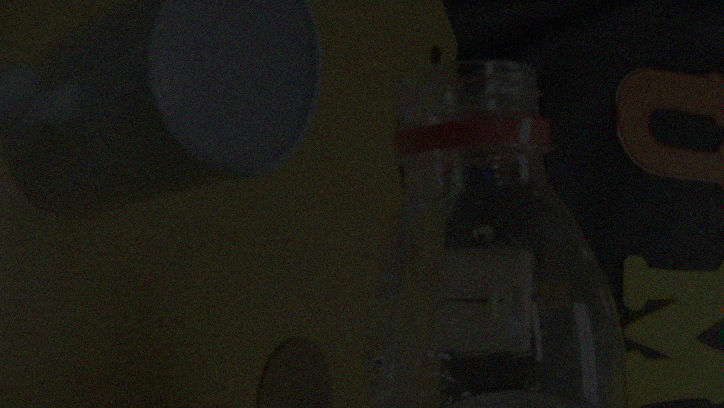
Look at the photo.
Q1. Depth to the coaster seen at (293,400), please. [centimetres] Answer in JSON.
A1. {"value_cm": 32.3}

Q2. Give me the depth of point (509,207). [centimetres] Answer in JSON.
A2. {"value_cm": 8.1}

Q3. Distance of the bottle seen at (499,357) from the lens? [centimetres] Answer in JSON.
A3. {"value_cm": 7.2}

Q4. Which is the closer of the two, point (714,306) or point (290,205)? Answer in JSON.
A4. {"value": "point (290,205)"}

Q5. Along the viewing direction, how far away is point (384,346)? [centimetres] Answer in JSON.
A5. {"value_cm": 8.6}

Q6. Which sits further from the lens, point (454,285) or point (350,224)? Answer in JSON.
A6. {"value": "point (350,224)"}

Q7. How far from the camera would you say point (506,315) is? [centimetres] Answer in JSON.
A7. {"value_cm": 7.3}

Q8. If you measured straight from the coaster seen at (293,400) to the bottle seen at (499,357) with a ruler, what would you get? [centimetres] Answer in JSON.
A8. {"value_cm": 30.5}

